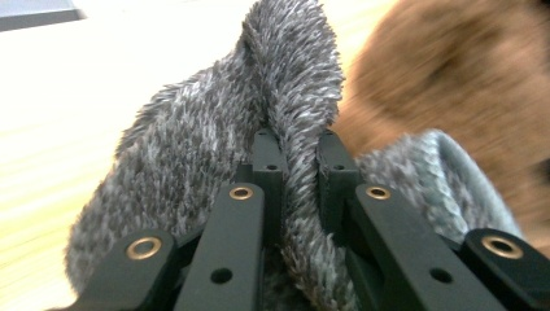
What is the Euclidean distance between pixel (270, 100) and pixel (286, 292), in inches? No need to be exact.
3

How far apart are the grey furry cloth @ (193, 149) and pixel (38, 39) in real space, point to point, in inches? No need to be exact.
13

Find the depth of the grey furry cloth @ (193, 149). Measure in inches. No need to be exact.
5

